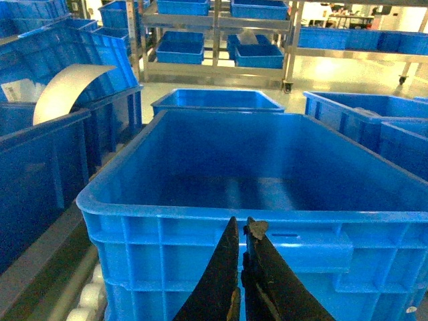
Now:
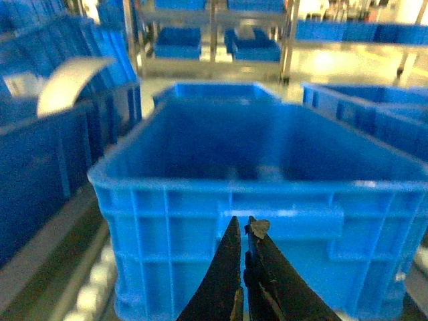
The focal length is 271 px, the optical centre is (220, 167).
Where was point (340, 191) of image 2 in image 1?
[349, 222]
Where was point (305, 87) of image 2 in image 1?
[308, 97]
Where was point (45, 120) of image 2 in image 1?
[39, 130]
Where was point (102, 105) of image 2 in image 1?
[101, 113]
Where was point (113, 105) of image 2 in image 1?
[112, 112]
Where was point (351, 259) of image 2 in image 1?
[359, 291]
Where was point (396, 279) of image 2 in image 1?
[407, 312]
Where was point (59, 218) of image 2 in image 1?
[50, 232]
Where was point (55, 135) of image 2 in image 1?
[50, 145]
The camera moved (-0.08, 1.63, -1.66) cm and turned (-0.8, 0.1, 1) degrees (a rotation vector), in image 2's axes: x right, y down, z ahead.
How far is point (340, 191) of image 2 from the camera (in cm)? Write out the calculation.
Same point in image 1: (349, 222)
Lens distortion: small
Without the rotation = (349, 222) rotated by (0.8, -0.1, -1) degrees = (349, 216)
Disparity in y = 216 - 191 = 25 px
Pixels from centre = 216 - 167 = 49 px
Depth = (focal length * move down - pixels from centre * move ahead) / disparity = (271 * 1.63 - 49 * (-1.66)) / 25 = (441.73 - (-81.34)) / 25 = 523.07 / 25 = 20.9 cm
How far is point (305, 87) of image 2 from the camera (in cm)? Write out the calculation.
Same point in image 1: (308, 97)
Lens distortion: small
Without the rotation = (308, 97) rotated by (0.8, -0.1, -1) degrees = (307, 91)
Disparity in y = 91 - 87 = 4 px, too small to triangulate
Depth by eye ≈ 95.9 cm
